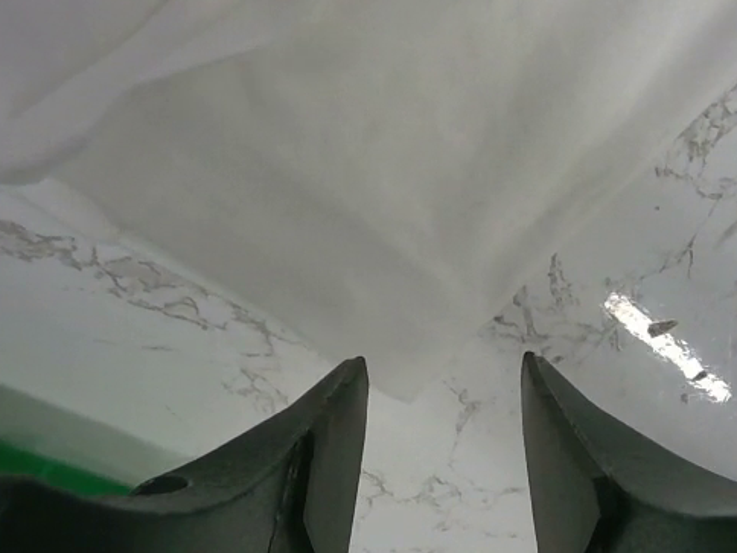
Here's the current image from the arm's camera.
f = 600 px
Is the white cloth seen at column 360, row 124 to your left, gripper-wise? yes
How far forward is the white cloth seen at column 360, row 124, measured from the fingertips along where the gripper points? 2.0 in
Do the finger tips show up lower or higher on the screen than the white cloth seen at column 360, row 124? lower
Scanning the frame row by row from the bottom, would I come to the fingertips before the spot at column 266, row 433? no
